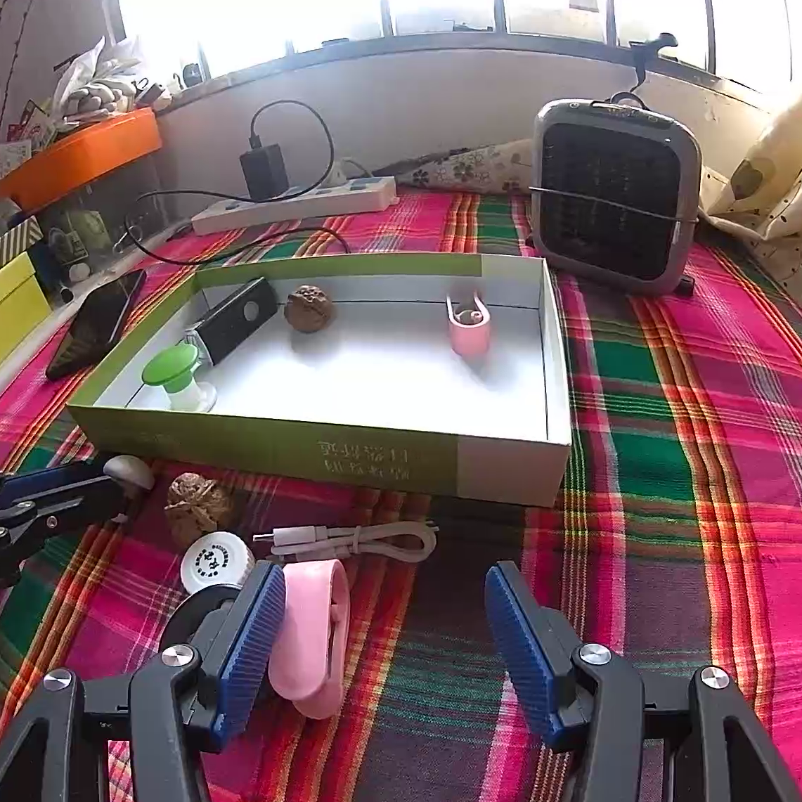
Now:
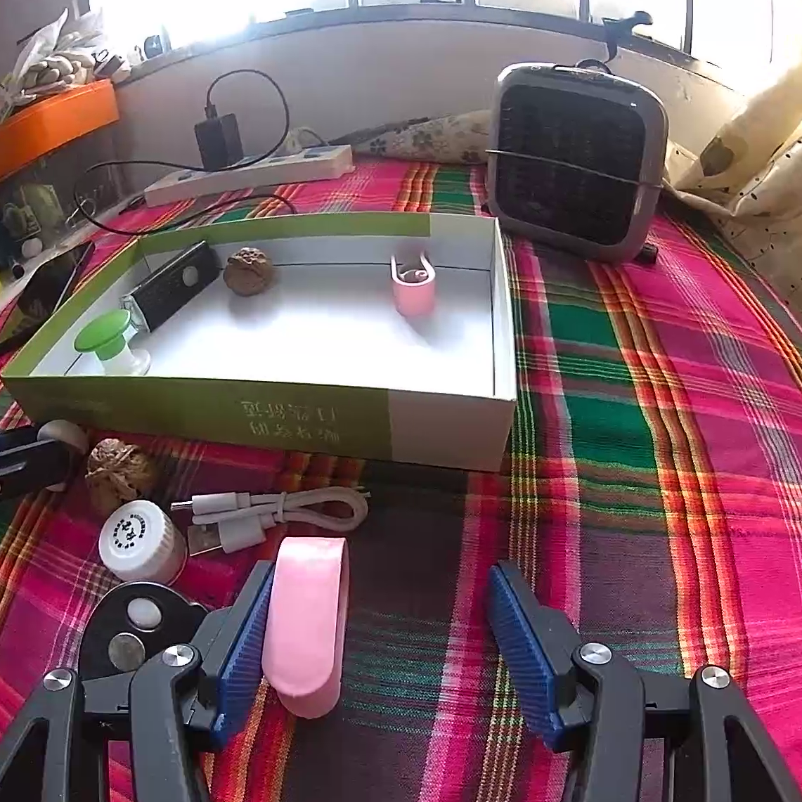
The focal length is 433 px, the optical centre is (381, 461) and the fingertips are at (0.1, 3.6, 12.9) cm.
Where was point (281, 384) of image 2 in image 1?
[357, 428]
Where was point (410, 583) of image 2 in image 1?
[474, 609]
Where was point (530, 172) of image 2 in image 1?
[573, 210]
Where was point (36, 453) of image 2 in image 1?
[92, 490]
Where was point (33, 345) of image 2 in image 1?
[96, 375]
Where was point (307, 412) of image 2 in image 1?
[381, 453]
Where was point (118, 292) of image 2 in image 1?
[180, 325]
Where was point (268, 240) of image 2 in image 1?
[325, 278]
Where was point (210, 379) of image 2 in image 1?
[287, 420]
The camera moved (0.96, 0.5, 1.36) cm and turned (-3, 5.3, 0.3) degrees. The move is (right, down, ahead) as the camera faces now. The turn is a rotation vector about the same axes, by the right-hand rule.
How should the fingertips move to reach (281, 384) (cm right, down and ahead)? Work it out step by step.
Same point in image 1: (357, 428)
Lens distortion: too large to triangulate
Depth by eye ~ 13.1 cm
Right of the camera = (x - centre x) * depth / focal length = (281 - 381) * 13.1 / 433 = -3.0 cm
Down from the camera = (y - centre y) * depth / focal length = (384 - 461) * 13.1 / 433 = -2.3 cm
From the fingertips = (right, down, depth) - fingertips = (-3.0, -2.3, 13.1) - (0.1, 3.6, 12.9) = (-3.1, -5.9, 0.2) cm
Is that point where the fingertips would close? no
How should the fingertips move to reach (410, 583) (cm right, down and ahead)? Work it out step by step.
Same point in image 1: (474, 609)
Lens distortion: too large to triangulate
Depth by eye ~ 12.6 cm
Right of the camera ~ 0.9 cm
Down from the camera ~ 3.7 cm
From the fingertips = (right, down, depth) - fingertips = (0.9, 3.7, 12.6) - (0.1, 3.6, 12.9) = (0.8, 0.1, -0.3) cm
Is that point where the fingertips would close? yes
